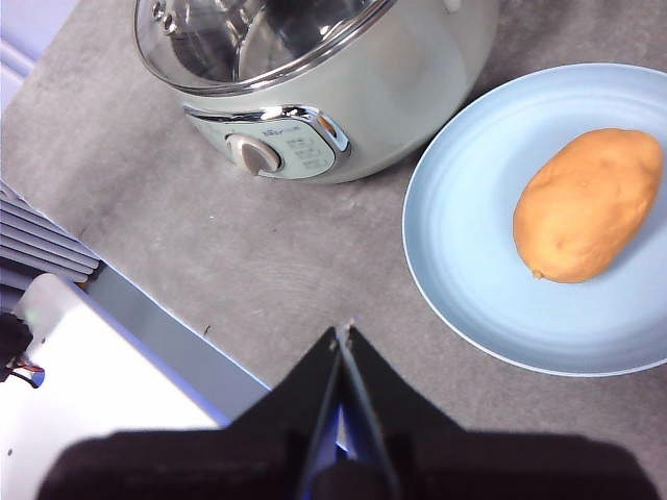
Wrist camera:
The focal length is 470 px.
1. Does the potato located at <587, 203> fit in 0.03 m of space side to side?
no
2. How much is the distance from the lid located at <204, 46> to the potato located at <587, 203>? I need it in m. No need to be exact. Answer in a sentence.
The lid located at <204, 46> and the potato located at <587, 203> are 0.30 m apart.
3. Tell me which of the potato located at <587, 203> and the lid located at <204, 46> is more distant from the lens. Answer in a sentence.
From the camera's viewpoint, the farther of the potato located at <587, 203> and the lid located at <204, 46> is the lid.
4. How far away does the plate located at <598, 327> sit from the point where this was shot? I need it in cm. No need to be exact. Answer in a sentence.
The z-distance from the camera to the plate located at <598, 327> is 27 cm.
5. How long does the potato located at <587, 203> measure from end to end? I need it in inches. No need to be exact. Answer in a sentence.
End to end, the potato located at <587, 203> spans about 4 in.
